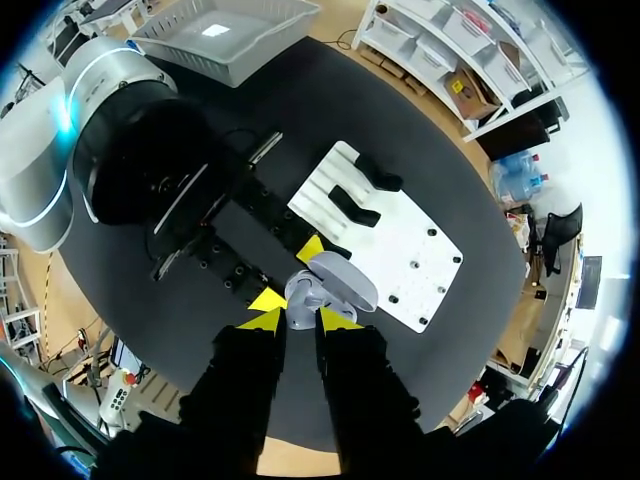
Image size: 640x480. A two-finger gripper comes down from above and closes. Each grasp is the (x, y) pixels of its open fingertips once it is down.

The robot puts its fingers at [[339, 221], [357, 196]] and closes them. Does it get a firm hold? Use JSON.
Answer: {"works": true}

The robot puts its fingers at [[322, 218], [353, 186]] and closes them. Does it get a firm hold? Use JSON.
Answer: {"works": true}

